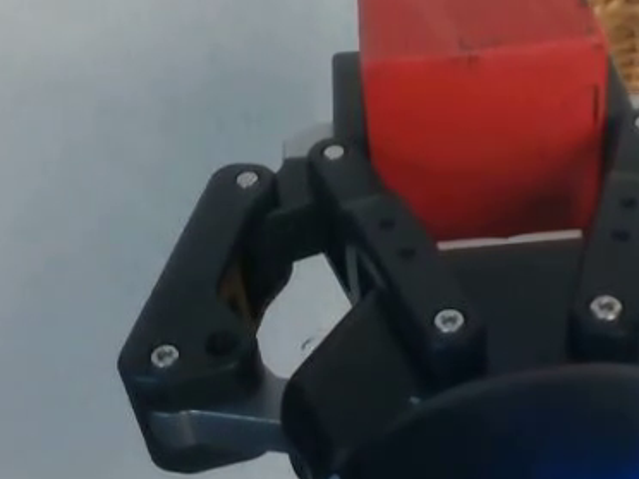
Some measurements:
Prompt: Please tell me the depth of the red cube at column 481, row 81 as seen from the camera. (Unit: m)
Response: 0.178 m

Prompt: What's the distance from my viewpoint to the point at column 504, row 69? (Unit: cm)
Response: 17.7 cm

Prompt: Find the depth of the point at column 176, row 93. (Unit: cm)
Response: 41.7 cm

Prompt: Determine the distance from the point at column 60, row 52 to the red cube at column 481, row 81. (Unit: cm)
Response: 26.9 cm

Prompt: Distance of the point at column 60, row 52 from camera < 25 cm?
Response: no

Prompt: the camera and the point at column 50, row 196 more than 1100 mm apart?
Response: no

